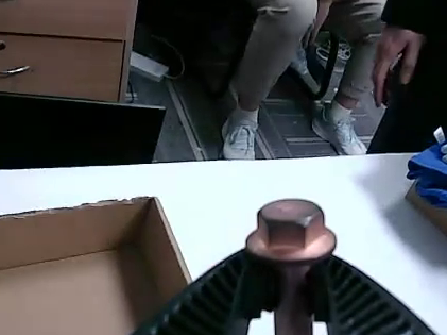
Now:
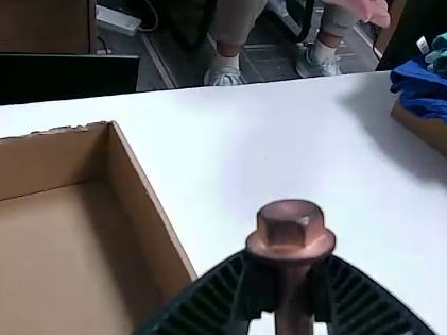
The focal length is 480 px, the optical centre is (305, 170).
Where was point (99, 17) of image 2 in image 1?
[130, 63]
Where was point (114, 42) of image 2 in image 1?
[140, 85]
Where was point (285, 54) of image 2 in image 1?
[302, 110]
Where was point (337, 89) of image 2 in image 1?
[355, 169]
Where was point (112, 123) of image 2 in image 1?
[153, 199]
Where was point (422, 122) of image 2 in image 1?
[435, 210]
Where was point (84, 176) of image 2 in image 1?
[120, 243]
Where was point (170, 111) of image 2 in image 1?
[201, 181]
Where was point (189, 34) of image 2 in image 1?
[213, 84]
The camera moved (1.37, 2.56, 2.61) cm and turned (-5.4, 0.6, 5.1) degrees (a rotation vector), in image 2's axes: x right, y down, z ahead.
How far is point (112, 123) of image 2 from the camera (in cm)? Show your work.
Same point in image 1: (153, 199)
Lens distortion: small
Without the rotation = (153, 199) rotated by (5.4, -0.6, -5.1) degrees = (149, 167)
Shift in y = 167 - 123 = 44 px
Pixels from centre = 167 - 170 = -3 px
Depth = (focal length · move down - pixels from centre · move ahead) / shift = (480 · 2.56 - (-3) · 2.61) / 44 = (1228.8 - (-7.83)) / 44 = 1236.63 / 44 = 28.1 cm
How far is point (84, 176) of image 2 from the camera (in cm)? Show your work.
Same point in image 1: (120, 243)
Lens distortion: small
Without the rotation = (120, 243) rotated by (5.4, -0.6, -5.1) degrees = (122, 214)
Shift in x = 122 - 84 = 38 px
Pixels from centre = 122 - 305 = -183 px
Depth = (focal length · move right - pixels from centre · move ahead) / shift = (480 · 1.37 - (-183) · 2.61) / 38 = (657.6 - (-477.63)) / 38 = 1135.23 / 38 = 29.9 cm
